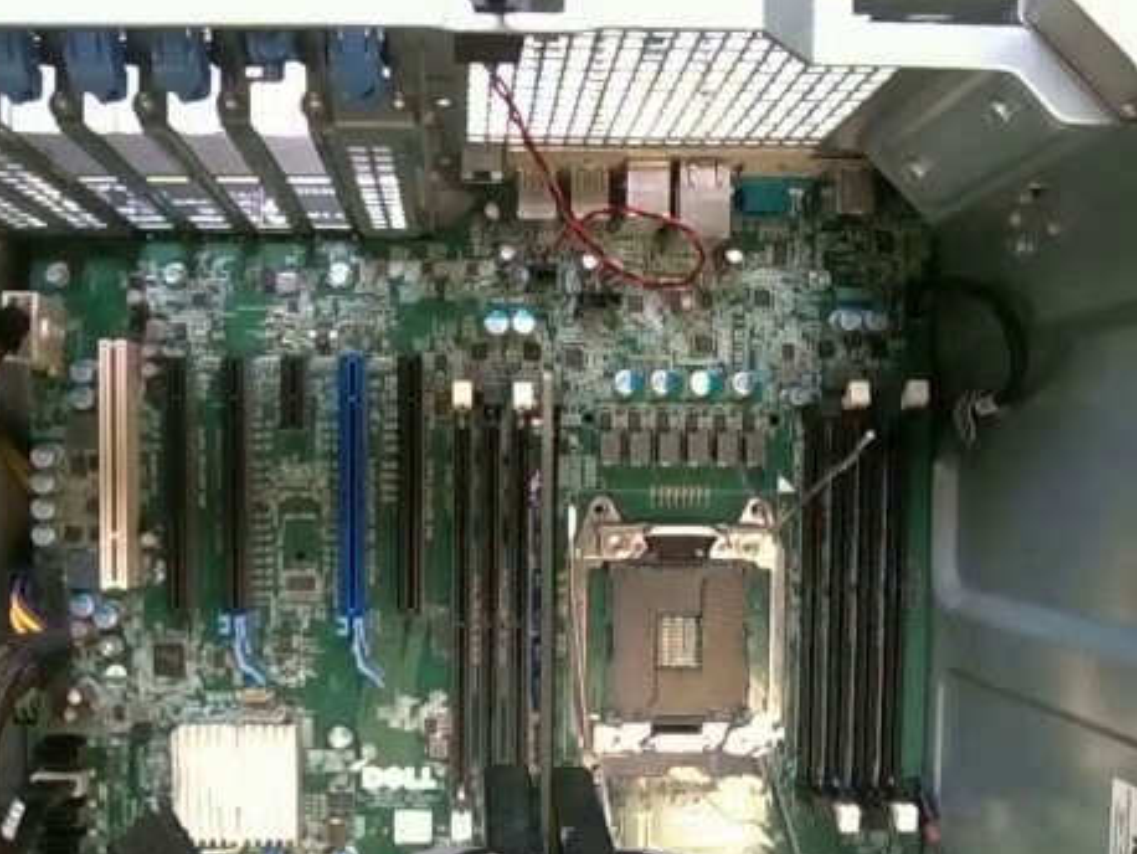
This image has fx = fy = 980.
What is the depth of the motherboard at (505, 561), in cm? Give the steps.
Actual size ≈ 31.2 cm
Edge pixels: (36, 587), (923, 539)
Size in the image = √((923 − 36)² + (587 − 539)²) = 888 px
Depth = focal length × actual size ÷ size in the image = 980 × 31.2 ÷ 888 = 34.4 cm
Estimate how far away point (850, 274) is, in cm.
34.7
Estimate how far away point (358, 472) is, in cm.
34.0
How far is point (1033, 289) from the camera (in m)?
0.286
